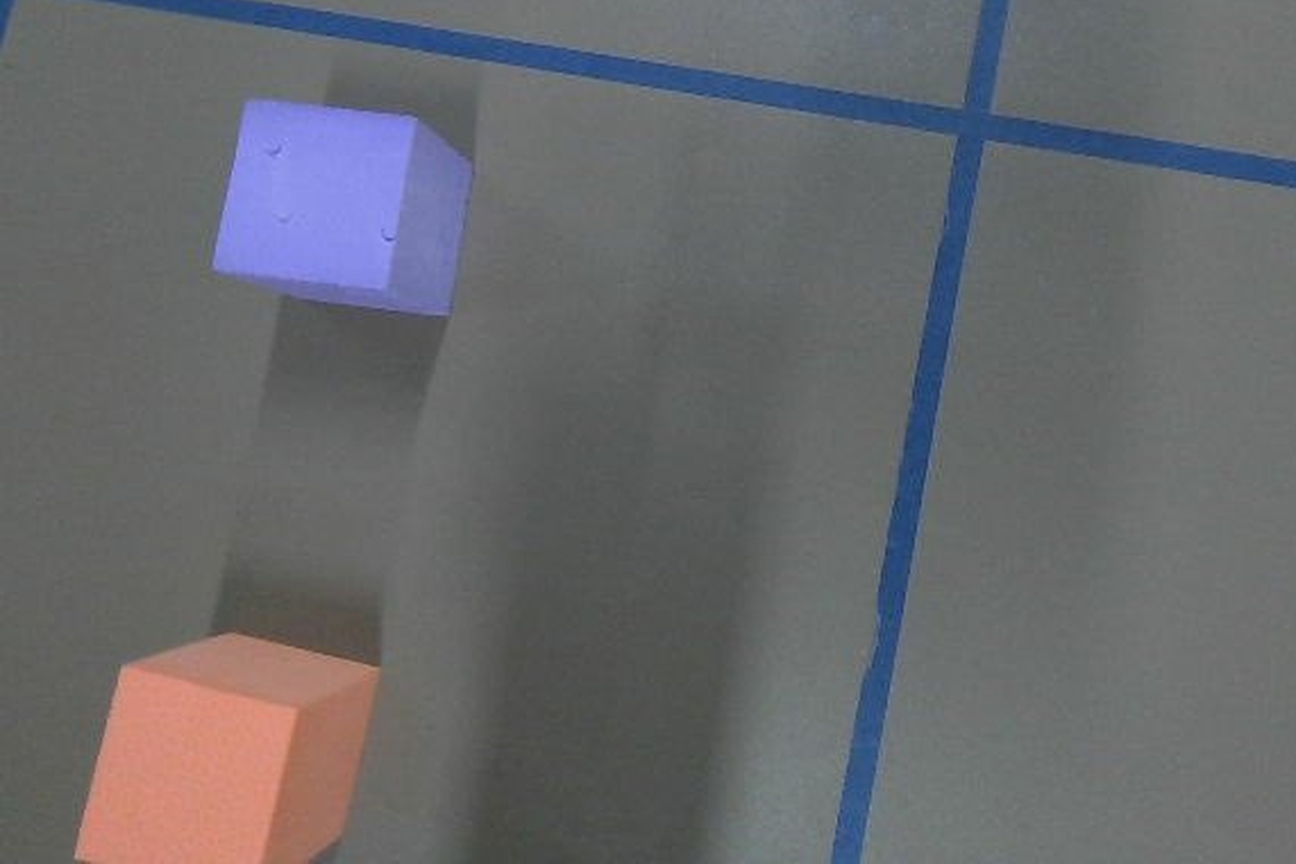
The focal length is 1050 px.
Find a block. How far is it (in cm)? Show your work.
Location: (230, 760)
Opposite edges: (105, 734), (350, 793)
Size in the image = √((350 - 105)² + (793 - 734)²) = 252 px
Real size ≈ 8.3 cm
Distance = focal length · real size / size in the image = 1050 · 8.3 / 252 = 34.6 cm
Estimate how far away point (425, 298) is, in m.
0.376
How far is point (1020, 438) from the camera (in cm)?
37.9
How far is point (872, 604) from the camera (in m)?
0.375
